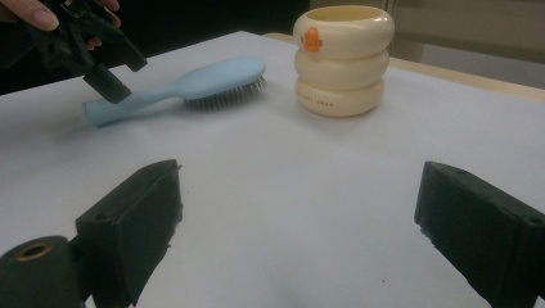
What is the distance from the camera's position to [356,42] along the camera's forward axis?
26.4 centimetres

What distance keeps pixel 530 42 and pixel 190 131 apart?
1739 mm

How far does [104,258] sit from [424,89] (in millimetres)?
400

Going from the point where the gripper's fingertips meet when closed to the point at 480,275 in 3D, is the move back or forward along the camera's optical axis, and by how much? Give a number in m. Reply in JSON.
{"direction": "back", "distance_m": 0.043}

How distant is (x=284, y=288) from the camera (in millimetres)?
166

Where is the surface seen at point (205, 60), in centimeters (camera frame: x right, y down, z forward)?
(-12.3, -17.1, 51.2)

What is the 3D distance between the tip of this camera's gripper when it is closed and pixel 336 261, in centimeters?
9.5

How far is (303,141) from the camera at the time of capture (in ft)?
0.940

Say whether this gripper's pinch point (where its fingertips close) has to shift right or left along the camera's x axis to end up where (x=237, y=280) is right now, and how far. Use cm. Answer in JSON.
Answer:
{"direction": "left", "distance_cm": 3.0}

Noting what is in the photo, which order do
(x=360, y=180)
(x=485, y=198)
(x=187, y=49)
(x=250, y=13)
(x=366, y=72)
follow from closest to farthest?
1. (x=485, y=198)
2. (x=360, y=180)
3. (x=366, y=72)
4. (x=187, y=49)
5. (x=250, y=13)

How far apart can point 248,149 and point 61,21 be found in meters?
0.213

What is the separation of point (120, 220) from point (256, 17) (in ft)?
4.855

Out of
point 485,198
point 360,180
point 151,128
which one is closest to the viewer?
point 485,198

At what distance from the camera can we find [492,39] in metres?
1.409

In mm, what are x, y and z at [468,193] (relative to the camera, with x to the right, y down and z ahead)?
(50, 10, 71)

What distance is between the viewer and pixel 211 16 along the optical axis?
1236mm

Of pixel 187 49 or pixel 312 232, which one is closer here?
pixel 312 232

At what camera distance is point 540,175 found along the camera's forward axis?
0.745 feet

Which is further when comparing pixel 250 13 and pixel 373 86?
pixel 250 13

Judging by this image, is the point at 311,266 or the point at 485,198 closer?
the point at 485,198

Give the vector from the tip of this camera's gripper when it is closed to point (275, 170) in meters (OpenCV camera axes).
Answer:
(-0.006, 0.008, 0.141)

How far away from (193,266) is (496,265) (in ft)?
0.533

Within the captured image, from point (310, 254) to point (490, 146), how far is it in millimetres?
210

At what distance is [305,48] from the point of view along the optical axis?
11.12 inches

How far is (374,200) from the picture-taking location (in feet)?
0.709

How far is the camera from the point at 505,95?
1.111 feet

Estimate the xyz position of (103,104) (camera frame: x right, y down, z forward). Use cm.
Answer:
(-20.3, -6.0, 33.4)
